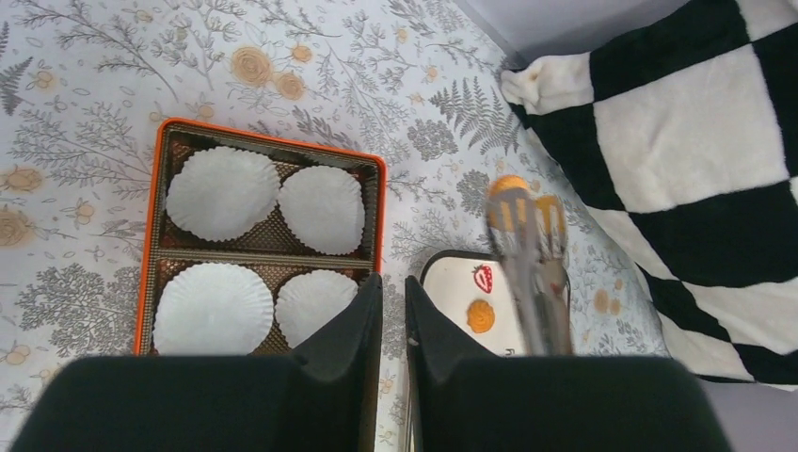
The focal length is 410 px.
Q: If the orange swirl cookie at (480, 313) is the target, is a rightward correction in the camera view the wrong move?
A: no
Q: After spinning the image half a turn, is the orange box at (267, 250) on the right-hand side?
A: yes
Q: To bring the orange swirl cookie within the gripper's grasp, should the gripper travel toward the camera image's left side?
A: no
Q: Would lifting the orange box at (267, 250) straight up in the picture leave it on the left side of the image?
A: yes
